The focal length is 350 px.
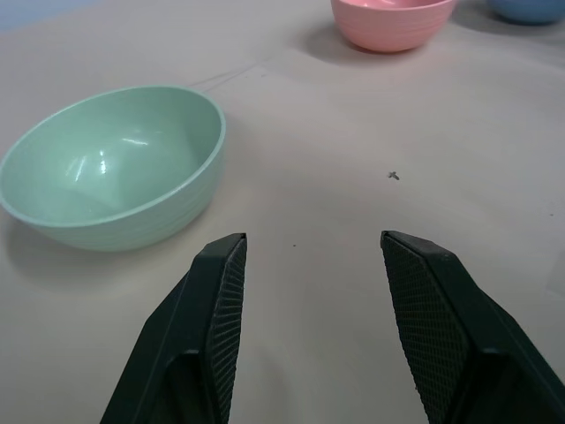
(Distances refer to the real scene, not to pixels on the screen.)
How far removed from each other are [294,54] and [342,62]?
5.6 cm

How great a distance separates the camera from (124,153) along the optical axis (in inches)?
9.92

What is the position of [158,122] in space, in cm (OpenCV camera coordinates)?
(-9.2, -6.8, 25.8)

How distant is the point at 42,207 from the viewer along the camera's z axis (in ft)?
0.697

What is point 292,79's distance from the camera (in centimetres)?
33.6

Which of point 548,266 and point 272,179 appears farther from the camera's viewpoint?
point 272,179

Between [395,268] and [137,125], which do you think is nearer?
[395,268]

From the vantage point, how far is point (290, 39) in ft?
1.315

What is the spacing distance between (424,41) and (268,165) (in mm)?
220

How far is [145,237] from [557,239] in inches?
9.05

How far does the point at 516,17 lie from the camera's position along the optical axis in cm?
37.9

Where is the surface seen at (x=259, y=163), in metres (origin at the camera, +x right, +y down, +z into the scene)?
(-0.016, -0.036, 0.256)

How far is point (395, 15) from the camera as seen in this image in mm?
311

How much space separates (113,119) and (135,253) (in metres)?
0.107

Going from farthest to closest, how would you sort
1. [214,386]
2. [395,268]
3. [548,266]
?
1. [548,266]
2. [395,268]
3. [214,386]

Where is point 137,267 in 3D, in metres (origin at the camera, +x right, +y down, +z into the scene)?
(-0.087, 0.032, 0.208)

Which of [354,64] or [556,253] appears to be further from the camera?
[354,64]

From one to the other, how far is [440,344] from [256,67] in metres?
0.350

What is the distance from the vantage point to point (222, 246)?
8.5 centimetres

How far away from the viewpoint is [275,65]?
36.1 centimetres

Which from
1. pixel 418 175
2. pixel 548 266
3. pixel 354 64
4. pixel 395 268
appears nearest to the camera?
pixel 395 268

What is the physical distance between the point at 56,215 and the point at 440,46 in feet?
1.245

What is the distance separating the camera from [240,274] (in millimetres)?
91
